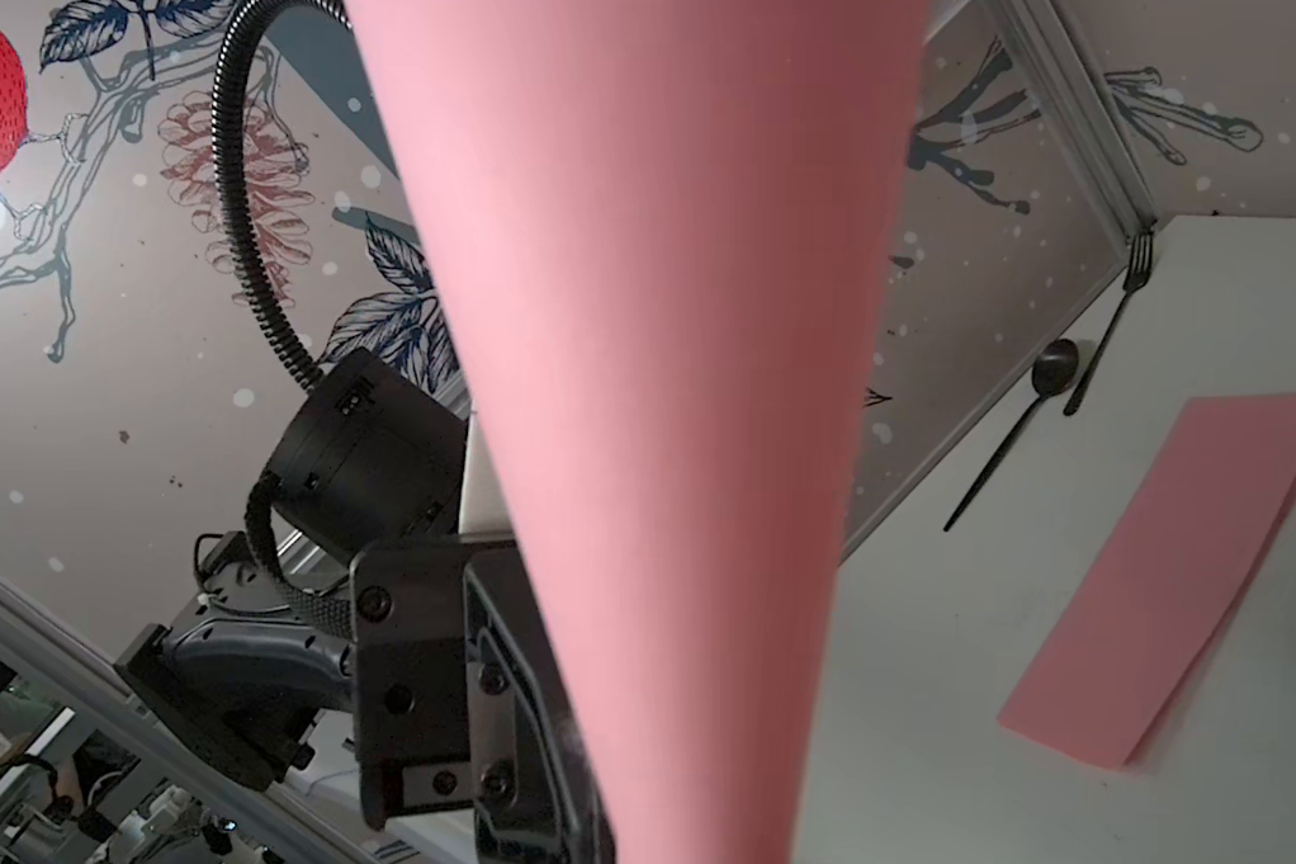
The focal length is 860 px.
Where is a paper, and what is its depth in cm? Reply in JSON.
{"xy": [1157, 594], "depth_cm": 58.7}
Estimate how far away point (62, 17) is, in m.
0.644
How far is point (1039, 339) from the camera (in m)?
0.935
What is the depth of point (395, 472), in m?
0.258
